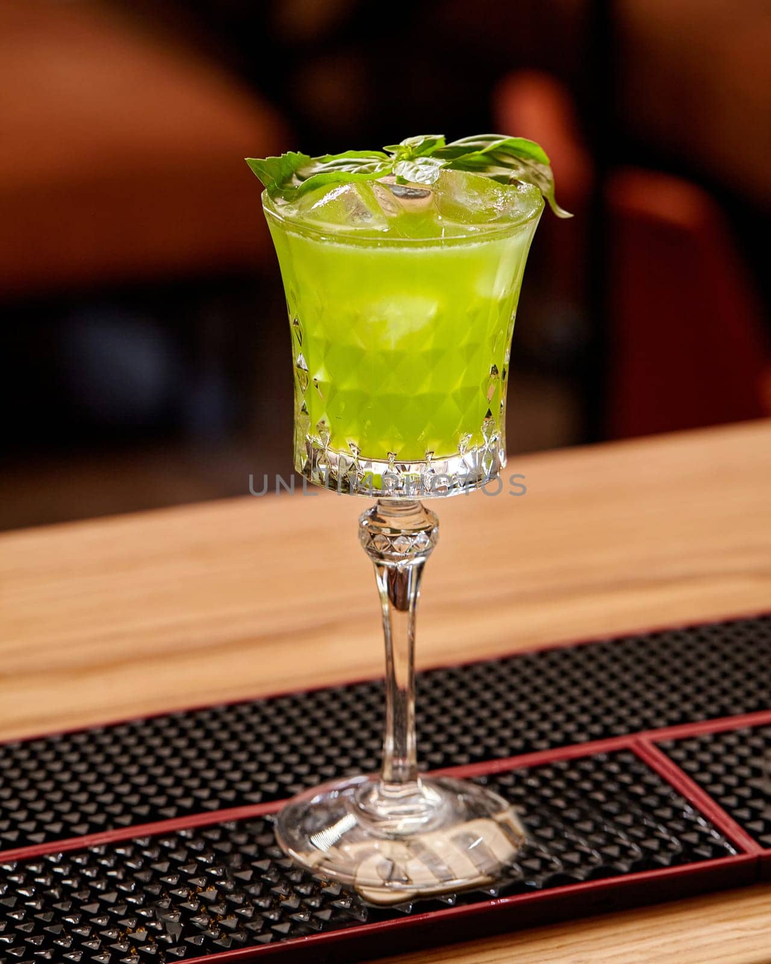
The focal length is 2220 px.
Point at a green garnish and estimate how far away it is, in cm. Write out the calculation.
Pixel: (414, 163)
Opposite edges: (252, 169), (547, 160)
Span in pixels = sqrt((547 - 252)^2 + (169 - 160)^2) = 295 px
Physical span: about 8.6 cm
Distance from the camera = focal length * physical span / span in pixels = 2220 * 8.6 / 295 = 64.7 cm
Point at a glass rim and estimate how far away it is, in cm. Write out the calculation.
Pixel: (397, 240)
Opposite edges: (266, 219), (536, 219)
Span in pixels = 536 - 266 = 270 px
Physical span: about 7.7 cm
Distance from the camera = focal length * physical span / span in pixels = 2220 * 7.7 / 270 = 63.3 cm
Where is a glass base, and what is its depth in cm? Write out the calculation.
Pixel: (402, 836)
Opposite edges: (277, 832), (523, 840)
Span in pixels = sqrt((523 - 277)^2 + (840 - 832)^2) = 246 px
Physical span: about 7.7 cm
Distance from the camera = focal length * physical span / span in pixels = 2220 * 7.7 / 246 = 69.5 cm
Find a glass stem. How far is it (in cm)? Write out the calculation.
Pixel: (400, 597)
Opposite edges: (397, 501), (397, 805)
Span in pixels = 805 - 501 = 304 px
Physical span: about 9.5 cm
Distance from the camera = focal length * physical span / span in pixels = 2220 * 9.5 / 304 = 69.4 cm
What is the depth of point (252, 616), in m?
0.86
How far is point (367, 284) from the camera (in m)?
0.64
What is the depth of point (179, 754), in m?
0.74
